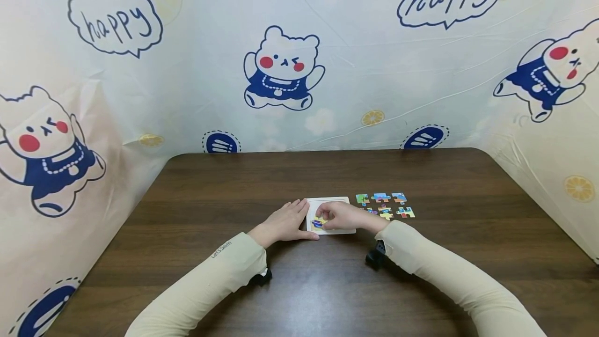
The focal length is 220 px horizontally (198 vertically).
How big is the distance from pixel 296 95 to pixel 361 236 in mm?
407

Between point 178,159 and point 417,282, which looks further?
point 178,159

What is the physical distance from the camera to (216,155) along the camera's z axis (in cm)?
73.4

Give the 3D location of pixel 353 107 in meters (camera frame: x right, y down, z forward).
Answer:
(0.122, -0.180, 0.591)

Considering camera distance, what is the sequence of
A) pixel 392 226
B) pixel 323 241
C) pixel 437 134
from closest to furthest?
1. pixel 392 226
2. pixel 323 241
3. pixel 437 134

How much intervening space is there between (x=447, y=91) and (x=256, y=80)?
0.471 m

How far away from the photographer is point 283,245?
474mm

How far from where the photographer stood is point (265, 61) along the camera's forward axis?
0.487m

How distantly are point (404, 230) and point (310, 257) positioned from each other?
198 millimetres

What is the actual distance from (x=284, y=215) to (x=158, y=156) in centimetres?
48.3

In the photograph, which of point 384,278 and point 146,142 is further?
point 146,142

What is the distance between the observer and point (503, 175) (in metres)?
0.627

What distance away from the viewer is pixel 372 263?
1.402 feet

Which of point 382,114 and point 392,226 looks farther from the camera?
point 382,114

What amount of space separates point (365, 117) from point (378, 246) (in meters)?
0.384

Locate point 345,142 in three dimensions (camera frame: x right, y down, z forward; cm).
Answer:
(11.8, -9.0, 69.7)

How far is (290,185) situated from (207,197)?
0.218 m

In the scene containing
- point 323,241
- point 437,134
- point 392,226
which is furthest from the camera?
point 437,134

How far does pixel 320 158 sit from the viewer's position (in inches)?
27.70

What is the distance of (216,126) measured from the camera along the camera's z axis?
65.9 centimetres

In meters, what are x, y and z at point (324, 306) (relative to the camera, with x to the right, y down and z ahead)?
(0.029, 0.266, 0.382)

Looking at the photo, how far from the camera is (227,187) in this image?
1.974 ft

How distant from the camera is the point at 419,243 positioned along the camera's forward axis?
36.1 centimetres
